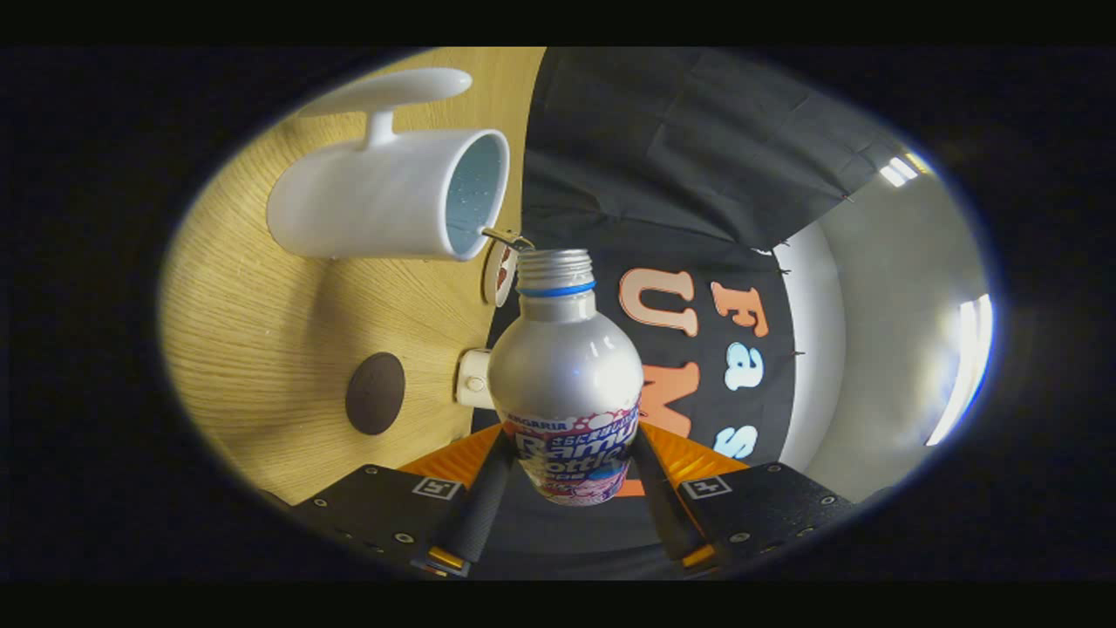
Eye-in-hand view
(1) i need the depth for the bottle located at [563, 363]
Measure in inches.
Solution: About 4 inches
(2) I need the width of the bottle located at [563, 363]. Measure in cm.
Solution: About 6 centimeters
